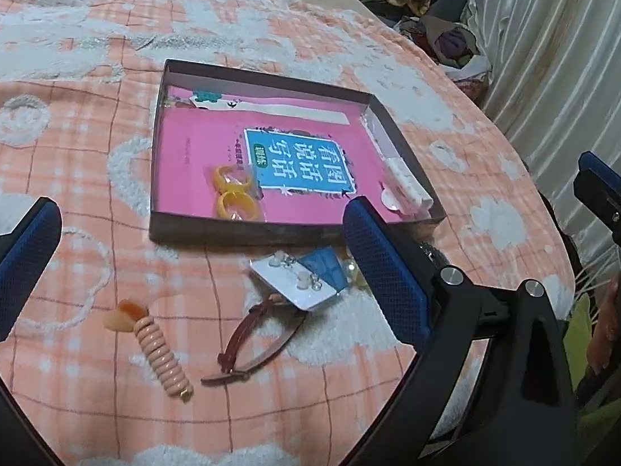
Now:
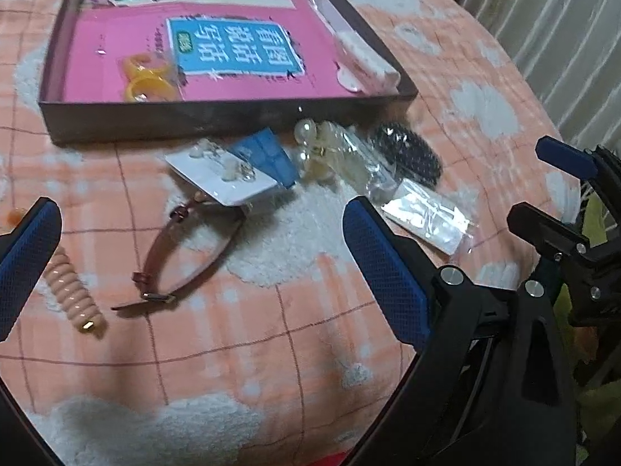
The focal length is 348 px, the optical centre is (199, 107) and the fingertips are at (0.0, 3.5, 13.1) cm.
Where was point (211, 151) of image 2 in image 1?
[285, 262]
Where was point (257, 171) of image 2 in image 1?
[321, 281]
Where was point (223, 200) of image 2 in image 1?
[301, 305]
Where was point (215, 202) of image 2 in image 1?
[290, 304]
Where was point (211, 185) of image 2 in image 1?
[290, 293]
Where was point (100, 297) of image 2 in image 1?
[189, 371]
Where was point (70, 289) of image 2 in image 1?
[168, 365]
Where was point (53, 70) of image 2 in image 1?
[156, 177]
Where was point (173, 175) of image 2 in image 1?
[253, 278]
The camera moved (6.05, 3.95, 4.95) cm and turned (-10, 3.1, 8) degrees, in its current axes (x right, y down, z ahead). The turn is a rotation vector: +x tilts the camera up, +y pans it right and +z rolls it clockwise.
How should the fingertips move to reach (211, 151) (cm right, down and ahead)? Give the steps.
Match in image 1: (285, 262)
Lens distortion: too large to triangulate
Estimated depth ≈ 22.2 cm
Right of the camera = (x - centre x) · depth / focal length = (211 - 199) · 22.2 / 348 = 0.8 cm
Down from the camera = (y - centre y) · depth / focal length = (151 - 107) · 22.2 / 348 = 2.8 cm
From the fingertips = (right, down, depth) - fingertips = (0.8, 2.8, 22.2) - (0.0, 3.5, 13.1) = (0.8, -0.7, 9.1) cm
Between the fingers? no
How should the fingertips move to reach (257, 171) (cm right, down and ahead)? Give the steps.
Match in image 1: (321, 281)
Lens distortion: too large to triangulate
Estimated depth ≈ 20.5 cm
Right of the camera = (x - centre x) · depth / focal length = (257 - 199) · 20.5 / 348 = 3.4 cm
Down from the camera = (y - centre y) · depth / focal length = (171 - 107) · 20.5 / 348 = 3.8 cm
From the fingertips = (right, down, depth) - fingertips = (3.4, 3.8, 20.5) - (0.0, 3.5, 13.1) = (3.4, 0.3, 7.4) cm
Between the fingers? no
